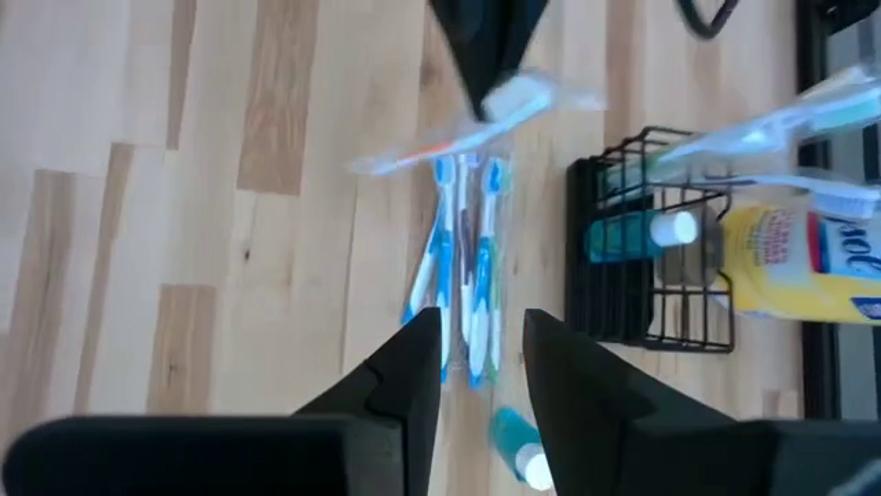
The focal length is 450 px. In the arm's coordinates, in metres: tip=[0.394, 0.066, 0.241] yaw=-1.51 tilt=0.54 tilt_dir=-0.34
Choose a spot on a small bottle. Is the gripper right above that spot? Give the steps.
Small bottle: pixel (635, 236)
Going straight down, the gripper lands at: (381, 313)
Gap right in the picture ≈ 0.181 m
Gap up in the picture ≈ 0.057 m
Picture right, in the arm's axes = (cos(yaw), sin(yaw)) = (cos(-1.51), sin(-1.51)) = (0.061, -0.998)
Picture up, in the arm's axes = (-sin(yaw), cos(yaw)) = (0.998, 0.061)
Move = gap right · picture right + gap up · picture up = 0.181 · (0.061, -0.998) + 0.057 · (0.998, 0.061) = (0.068, -0.177) m
Target = tip + move = (0.394, 0.066) + (0.068, -0.177) = (0.462, -0.111) m
Distance to move = √(0.068² + (-0.177)²) = 0.190 m
Lined up (within 0.02 m)? 0.190 ≥ 0.02, so no
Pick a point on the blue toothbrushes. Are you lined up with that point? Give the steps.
Blue toothbrushes: pixel (465, 283)
Going straight down, the gripper lands at: (381, 313)
Gap right in the picture ≈ 0.065 m
Gap up in the picture ≈ 0.024 m
Picture right, in the arm's axes = (cos(yaw), sin(yaw)) = (cos(-1.51), sin(-1.51)) = (0.061, -0.998)
Picture up, in the arm's axes = (-sin(yaw), cos(yaw)) = (0.998, 0.061)
Move = gap right · picture right + gap up · picture up = 0.065 · (0.061, -0.998) + 0.024 · (0.998, 0.061) = (0.028, -0.063) m
Target = tip + move = (0.394, 0.066) + (0.028, -0.063) = (0.422, 0.003) m
Distance to move = √(0.028² + (-0.063)²) = 0.069 m
Lined up (within 0.02 m)? 0.069 ≥ 0.02, so no
